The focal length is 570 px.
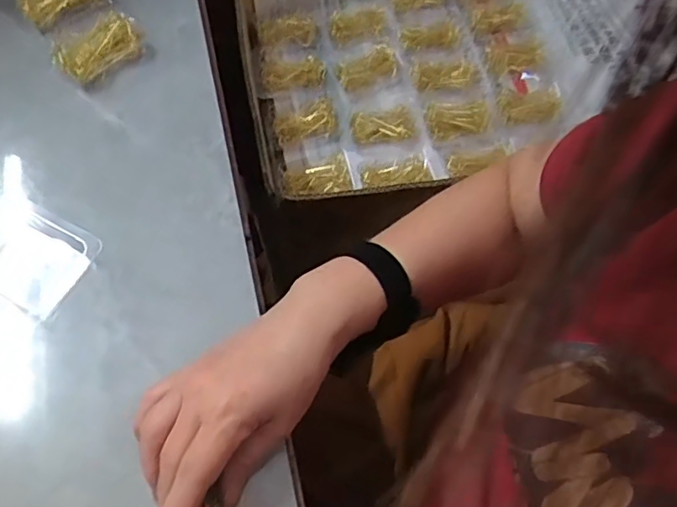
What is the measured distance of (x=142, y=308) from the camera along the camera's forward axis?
1.331ft

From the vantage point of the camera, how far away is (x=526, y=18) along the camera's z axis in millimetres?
713

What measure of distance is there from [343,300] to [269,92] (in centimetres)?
39.1

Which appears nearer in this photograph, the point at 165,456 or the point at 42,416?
the point at 165,456

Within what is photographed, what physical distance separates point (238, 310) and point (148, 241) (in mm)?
93

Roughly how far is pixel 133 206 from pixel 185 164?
53 millimetres

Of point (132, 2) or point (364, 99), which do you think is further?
point (364, 99)

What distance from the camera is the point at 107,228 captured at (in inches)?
17.07

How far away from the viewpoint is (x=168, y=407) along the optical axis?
0.334 m

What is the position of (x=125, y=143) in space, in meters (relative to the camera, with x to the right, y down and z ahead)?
(-0.177, -0.091, 0.470)

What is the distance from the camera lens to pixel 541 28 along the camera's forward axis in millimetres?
712

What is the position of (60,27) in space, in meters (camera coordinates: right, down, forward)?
(-0.253, -0.206, 0.515)

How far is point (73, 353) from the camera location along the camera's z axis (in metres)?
0.385

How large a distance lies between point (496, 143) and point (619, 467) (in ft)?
1.401

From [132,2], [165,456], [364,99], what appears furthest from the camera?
[364,99]

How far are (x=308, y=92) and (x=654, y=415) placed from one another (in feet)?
1.724

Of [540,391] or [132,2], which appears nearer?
[540,391]

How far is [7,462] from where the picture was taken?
0.352 m

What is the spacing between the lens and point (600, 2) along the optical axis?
74.2 centimetres

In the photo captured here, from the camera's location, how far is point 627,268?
0.262m

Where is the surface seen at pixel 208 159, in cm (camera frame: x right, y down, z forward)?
(-10.5, -7.6, 46.0)

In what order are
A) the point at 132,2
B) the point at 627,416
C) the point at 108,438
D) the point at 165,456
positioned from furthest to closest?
the point at 132,2 > the point at 108,438 > the point at 165,456 > the point at 627,416
